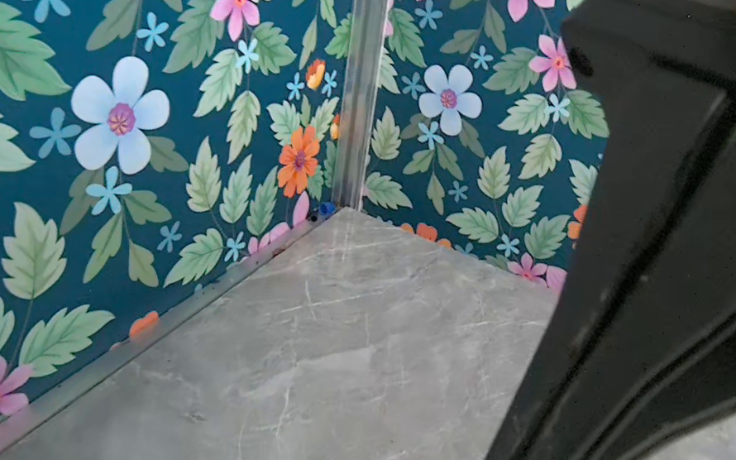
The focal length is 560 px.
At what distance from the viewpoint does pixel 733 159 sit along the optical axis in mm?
79

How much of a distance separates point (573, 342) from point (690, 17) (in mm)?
63

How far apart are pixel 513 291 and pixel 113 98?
1.475 ft

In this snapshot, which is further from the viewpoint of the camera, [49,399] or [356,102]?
[356,102]

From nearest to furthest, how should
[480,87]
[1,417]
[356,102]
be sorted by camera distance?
[1,417], [480,87], [356,102]

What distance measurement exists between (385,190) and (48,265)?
45.1 centimetres

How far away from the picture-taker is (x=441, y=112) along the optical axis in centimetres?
75.2

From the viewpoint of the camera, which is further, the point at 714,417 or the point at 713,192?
the point at 714,417

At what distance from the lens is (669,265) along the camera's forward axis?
0.084 metres

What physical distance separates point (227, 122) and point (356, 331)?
23.3cm

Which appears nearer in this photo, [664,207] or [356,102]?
[664,207]

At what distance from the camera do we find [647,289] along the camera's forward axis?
0.086m

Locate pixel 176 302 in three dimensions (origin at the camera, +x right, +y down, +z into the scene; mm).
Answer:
(-182, 67, 615)

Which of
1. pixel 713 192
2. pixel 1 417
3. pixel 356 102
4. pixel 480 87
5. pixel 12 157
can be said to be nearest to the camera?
pixel 713 192

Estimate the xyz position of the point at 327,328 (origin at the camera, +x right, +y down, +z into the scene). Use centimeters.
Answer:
(-3.5, 9.2, 58.3)

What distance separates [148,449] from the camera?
1.486ft

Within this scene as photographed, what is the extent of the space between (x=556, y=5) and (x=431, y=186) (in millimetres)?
289

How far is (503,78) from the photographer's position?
694mm

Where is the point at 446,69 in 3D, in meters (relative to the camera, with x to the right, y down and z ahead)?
(0.107, -0.197, 0.726)

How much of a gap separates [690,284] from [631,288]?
0.012 meters

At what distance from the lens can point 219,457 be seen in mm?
451

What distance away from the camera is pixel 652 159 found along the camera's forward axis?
91mm

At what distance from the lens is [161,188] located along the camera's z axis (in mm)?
550
